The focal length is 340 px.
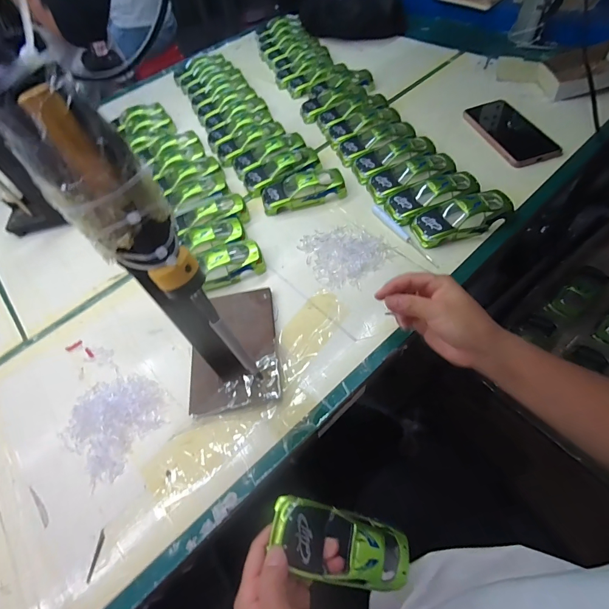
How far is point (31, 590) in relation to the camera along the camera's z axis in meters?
0.308

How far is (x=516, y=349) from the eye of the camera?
306 millimetres

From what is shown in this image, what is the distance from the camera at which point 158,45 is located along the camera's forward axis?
1494mm

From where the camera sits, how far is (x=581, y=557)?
72.6cm

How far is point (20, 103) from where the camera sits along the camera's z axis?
141mm

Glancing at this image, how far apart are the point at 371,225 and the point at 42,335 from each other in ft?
1.554

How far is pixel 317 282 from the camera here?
1.485ft

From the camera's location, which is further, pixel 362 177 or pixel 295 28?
pixel 295 28

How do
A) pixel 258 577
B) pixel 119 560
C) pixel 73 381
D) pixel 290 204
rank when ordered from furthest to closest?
1. pixel 290 204
2. pixel 73 381
3. pixel 119 560
4. pixel 258 577

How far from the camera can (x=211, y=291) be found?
1.491ft

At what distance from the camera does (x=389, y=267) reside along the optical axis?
17.62 inches

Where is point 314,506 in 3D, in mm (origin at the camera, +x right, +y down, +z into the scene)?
(8, 167, 285)

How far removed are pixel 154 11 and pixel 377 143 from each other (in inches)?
64.58

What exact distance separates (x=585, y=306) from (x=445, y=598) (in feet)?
1.552

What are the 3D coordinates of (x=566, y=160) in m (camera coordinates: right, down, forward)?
(0.384, -0.211, 0.504)

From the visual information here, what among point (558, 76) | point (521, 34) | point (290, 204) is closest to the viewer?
point (290, 204)

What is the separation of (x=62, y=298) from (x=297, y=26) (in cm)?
80.8

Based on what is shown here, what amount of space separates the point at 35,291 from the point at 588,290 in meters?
0.858

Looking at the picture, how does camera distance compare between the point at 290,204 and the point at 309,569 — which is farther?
the point at 290,204

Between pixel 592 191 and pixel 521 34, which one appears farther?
pixel 592 191

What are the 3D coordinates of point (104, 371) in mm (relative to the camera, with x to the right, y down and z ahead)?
(-242, 81, 417)

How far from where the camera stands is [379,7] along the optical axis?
2.448ft

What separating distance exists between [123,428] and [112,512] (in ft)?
0.258
